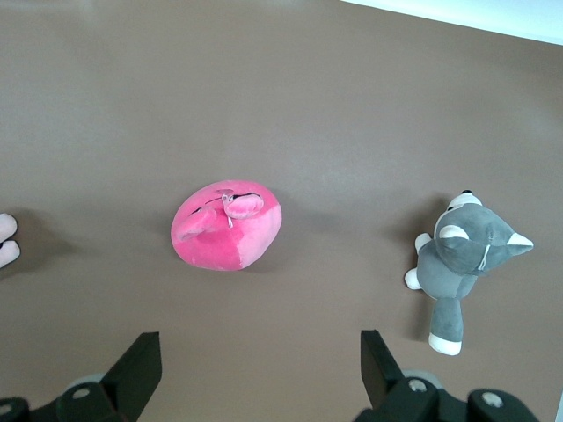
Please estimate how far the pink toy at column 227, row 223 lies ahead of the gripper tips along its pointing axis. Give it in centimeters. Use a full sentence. The along-axis distance from the fingertips to the pink toy at column 227, row 223 works out to 34.2cm.
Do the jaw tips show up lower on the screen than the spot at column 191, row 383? No.
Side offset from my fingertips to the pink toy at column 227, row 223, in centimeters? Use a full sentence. The left-right offset of the pink toy at column 227, row 223 with respect to the end effector is 6.9cm left.
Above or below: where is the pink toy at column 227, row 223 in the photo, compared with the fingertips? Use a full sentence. The pink toy at column 227, row 223 appears above the fingertips in the photo.
